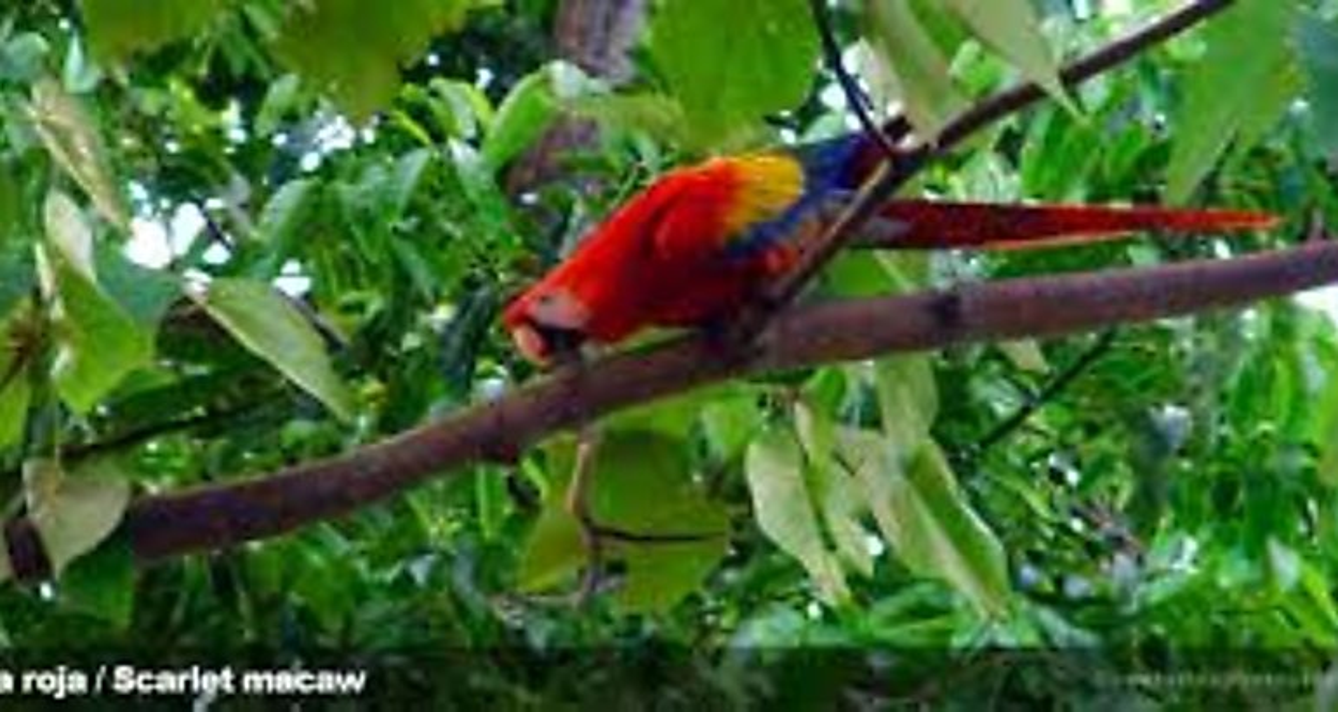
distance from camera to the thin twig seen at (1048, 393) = 3.36 meters
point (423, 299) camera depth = 3.14 meters
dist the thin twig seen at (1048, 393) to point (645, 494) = 1.13 meters
